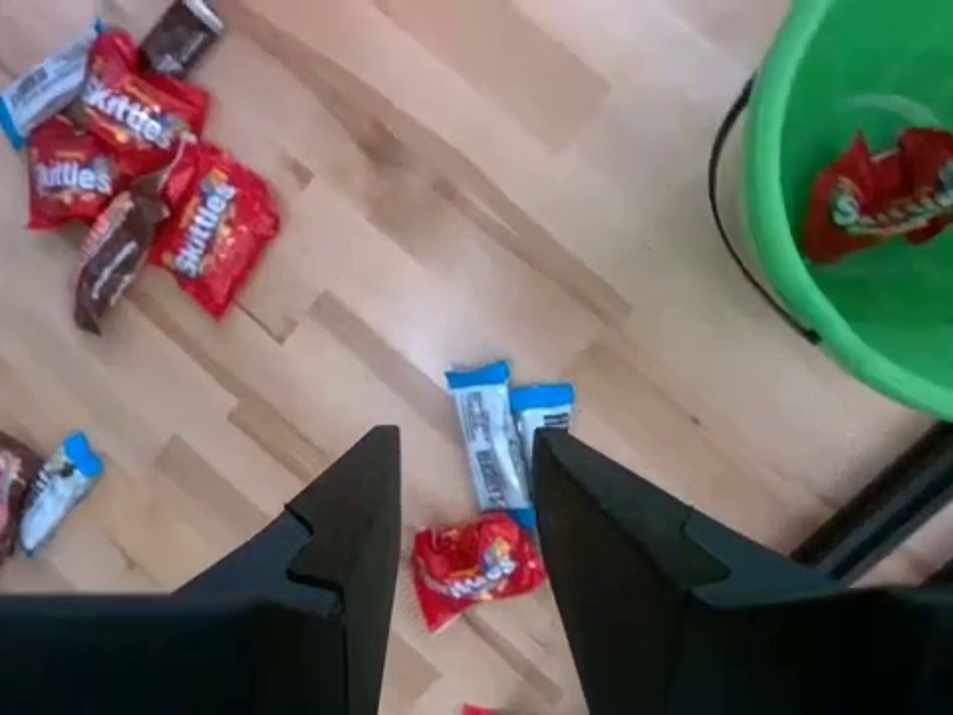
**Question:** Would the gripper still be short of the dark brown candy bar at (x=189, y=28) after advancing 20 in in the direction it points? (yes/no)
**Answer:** no

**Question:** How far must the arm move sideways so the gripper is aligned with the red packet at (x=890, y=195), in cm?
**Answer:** 19.9 cm to the right

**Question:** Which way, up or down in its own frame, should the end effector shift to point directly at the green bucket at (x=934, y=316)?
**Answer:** down

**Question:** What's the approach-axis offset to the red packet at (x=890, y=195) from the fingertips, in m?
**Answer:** roughly 0.199 m

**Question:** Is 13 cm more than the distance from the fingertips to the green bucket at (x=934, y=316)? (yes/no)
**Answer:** no

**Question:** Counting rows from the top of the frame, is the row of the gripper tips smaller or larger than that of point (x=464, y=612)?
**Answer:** smaller

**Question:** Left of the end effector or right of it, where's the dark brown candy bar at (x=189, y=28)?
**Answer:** left

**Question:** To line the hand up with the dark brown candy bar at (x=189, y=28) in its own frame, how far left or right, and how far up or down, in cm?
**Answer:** 13.9 cm to the left; 9.9 cm up

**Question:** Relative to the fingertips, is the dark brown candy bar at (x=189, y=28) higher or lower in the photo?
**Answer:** higher

